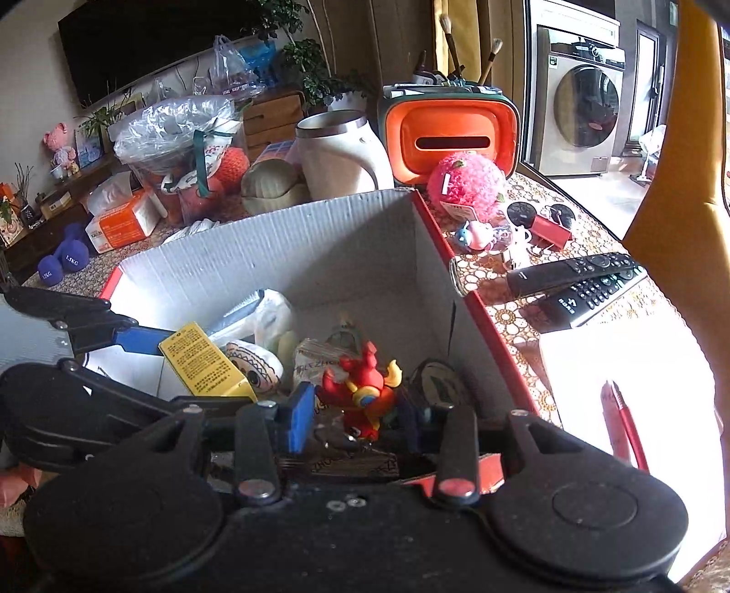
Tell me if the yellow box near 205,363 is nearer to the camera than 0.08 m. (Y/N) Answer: N
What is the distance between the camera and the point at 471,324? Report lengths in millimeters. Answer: around 180 mm
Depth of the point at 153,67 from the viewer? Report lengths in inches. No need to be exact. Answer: around 48 in
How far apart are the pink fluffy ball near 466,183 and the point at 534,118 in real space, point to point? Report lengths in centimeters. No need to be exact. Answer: around 140 cm
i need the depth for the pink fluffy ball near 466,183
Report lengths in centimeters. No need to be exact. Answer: around 36 cm
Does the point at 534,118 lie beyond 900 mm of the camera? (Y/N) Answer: Y
